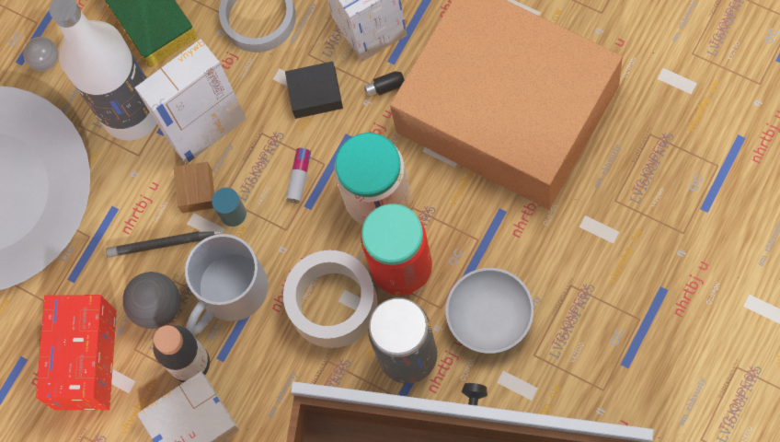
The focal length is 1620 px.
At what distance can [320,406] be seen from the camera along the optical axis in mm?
1694

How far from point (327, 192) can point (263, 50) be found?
0.20 meters

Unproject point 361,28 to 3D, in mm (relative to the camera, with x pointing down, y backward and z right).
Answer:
(-227, -1910, -34)

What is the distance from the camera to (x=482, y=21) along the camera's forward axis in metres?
1.90

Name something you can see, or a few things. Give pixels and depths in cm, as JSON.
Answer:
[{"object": "box", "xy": [191, 101], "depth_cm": 184.9}]

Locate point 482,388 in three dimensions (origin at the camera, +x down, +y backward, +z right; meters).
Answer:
(0.175, -1.699, 0.097)

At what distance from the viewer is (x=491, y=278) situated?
1880 mm

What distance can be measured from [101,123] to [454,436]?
59.9cm

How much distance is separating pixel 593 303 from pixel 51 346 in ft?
2.05

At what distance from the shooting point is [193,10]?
6.682ft

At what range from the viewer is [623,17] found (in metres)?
1.98

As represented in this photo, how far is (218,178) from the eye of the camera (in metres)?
1.97

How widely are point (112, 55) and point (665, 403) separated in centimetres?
73.5

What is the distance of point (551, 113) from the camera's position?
185.5cm

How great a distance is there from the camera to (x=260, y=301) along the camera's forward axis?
1902 mm

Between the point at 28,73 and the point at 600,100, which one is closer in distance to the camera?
the point at 600,100

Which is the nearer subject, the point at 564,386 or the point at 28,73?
the point at 564,386

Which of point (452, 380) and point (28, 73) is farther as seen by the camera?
point (28, 73)
